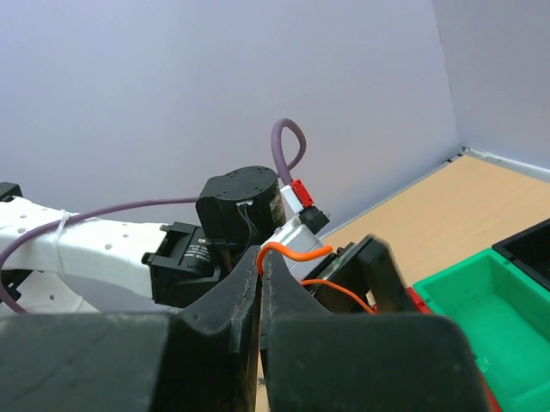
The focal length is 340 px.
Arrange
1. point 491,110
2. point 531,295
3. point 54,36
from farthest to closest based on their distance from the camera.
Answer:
point 491,110 > point 54,36 > point 531,295

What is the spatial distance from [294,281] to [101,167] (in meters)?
0.64

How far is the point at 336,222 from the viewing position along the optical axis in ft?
2.71

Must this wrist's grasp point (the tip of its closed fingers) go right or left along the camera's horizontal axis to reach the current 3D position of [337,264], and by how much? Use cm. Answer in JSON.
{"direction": "right", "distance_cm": 4.8}

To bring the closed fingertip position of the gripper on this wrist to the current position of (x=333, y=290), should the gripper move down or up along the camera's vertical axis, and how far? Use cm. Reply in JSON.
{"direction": "down", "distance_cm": 4.0}

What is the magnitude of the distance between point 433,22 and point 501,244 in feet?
1.64

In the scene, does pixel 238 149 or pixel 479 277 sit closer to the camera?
pixel 479 277

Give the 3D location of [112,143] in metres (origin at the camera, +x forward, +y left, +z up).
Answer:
(0.624, 0.304, 0.120)

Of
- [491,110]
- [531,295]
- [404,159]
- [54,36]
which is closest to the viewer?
[531,295]

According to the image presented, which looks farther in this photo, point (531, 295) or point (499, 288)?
point (499, 288)

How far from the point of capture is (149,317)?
0.110 ft

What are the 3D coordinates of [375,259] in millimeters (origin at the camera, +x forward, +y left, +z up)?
(240, -70, -36)

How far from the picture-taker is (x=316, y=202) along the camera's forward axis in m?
0.79

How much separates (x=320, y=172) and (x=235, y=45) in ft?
1.03

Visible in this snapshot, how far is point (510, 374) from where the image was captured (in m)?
0.40

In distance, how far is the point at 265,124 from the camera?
688 millimetres

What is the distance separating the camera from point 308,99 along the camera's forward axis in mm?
693

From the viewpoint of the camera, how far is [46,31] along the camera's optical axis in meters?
0.53

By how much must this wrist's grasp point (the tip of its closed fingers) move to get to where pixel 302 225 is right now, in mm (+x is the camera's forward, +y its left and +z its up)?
(53, -21, 9)

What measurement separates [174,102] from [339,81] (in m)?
0.33

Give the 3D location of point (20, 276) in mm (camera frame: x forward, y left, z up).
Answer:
(383, 293, -78)

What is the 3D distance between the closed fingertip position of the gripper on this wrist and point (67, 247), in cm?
26.4

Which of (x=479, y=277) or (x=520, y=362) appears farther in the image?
(x=479, y=277)

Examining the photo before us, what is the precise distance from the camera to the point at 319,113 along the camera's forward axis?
2.328 feet

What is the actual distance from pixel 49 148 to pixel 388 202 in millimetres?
681

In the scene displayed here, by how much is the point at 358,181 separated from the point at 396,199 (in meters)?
0.10

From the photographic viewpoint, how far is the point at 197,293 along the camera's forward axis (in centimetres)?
30.9
